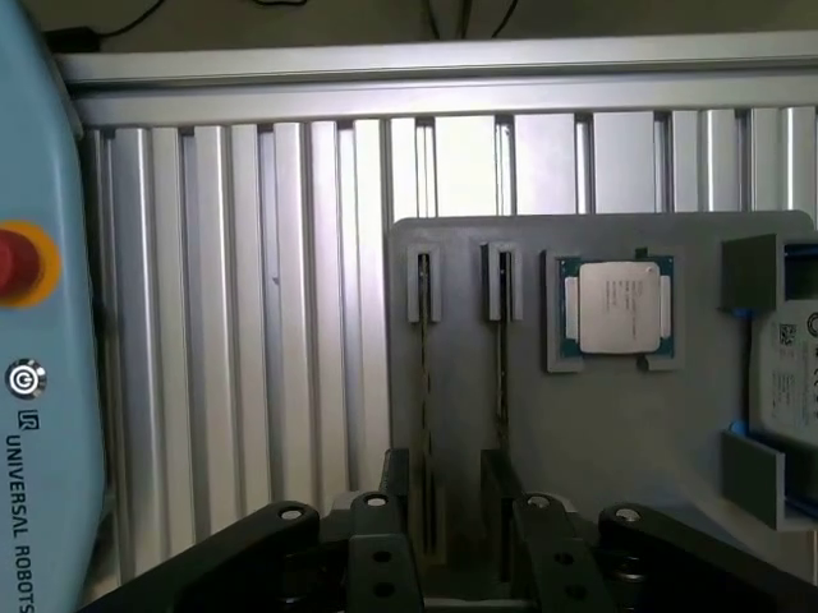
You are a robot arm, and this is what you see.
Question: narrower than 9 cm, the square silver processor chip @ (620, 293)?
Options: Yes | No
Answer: Yes

